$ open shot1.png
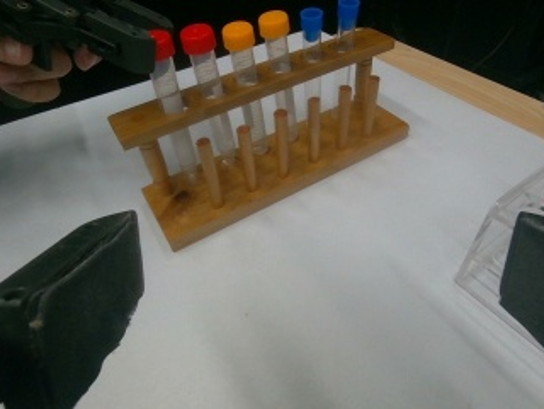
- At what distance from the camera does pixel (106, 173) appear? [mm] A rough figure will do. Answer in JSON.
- {"estimate_mm": 352}
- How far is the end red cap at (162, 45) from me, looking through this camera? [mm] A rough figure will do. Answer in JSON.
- {"estimate_mm": 226}
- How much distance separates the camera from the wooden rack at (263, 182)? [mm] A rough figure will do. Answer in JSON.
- {"estimate_mm": 301}
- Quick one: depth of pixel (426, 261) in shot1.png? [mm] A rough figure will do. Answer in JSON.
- {"estimate_mm": 253}
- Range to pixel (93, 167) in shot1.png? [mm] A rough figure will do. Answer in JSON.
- {"estimate_mm": 359}
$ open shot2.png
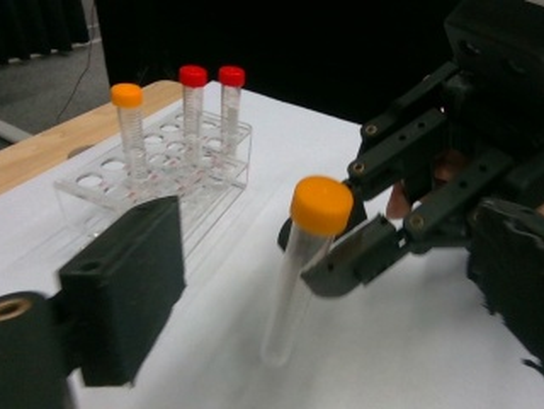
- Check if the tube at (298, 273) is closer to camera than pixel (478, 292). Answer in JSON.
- {"estimate": true}
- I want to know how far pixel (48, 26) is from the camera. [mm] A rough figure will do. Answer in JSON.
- {"estimate_mm": 2153}
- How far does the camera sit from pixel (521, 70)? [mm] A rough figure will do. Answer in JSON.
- {"estimate_mm": 129}
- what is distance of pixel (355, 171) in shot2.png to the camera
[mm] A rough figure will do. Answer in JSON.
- {"estimate_mm": 165}
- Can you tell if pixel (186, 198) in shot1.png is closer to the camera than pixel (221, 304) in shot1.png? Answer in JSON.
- {"estimate": false}
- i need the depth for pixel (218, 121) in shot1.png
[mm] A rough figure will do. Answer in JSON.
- {"estimate_mm": 281}
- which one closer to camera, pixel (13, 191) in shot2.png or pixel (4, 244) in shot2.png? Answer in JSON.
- {"estimate": "pixel (4, 244) in shot2.png"}
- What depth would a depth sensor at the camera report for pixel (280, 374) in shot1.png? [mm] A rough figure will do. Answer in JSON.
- {"estimate_mm": 209}
